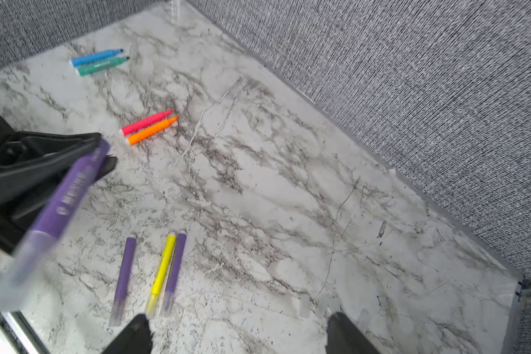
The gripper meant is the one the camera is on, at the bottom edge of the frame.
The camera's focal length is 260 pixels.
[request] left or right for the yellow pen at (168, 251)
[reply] left
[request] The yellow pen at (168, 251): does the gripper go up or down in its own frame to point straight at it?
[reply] down
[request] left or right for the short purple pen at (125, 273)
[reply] left
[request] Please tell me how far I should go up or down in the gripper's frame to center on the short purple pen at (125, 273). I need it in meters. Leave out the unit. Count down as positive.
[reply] 0.215
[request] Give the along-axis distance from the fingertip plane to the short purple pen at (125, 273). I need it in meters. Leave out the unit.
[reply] 0.246
